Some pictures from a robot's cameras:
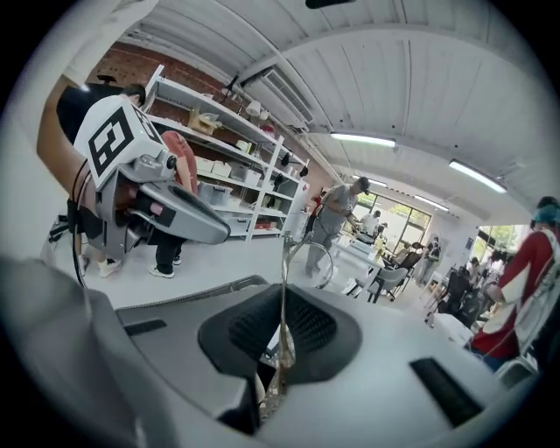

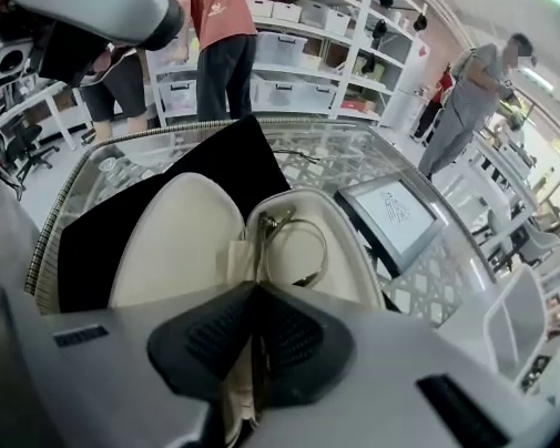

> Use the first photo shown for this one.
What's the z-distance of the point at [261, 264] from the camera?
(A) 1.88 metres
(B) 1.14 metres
A
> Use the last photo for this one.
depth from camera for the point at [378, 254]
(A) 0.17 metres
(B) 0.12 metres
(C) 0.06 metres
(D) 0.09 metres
A
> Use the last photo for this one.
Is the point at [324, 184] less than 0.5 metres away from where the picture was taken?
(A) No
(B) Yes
B
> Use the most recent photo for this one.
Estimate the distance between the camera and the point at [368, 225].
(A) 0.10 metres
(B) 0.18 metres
B
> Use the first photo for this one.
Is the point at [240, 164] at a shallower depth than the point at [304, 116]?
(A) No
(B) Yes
B
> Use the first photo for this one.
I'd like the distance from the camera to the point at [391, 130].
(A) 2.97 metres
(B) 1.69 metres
B
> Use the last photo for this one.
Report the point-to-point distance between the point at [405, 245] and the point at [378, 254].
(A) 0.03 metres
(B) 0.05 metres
A
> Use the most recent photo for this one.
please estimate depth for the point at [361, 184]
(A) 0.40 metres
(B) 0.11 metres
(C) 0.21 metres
C
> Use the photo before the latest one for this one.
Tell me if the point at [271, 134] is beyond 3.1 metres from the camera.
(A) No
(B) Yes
A
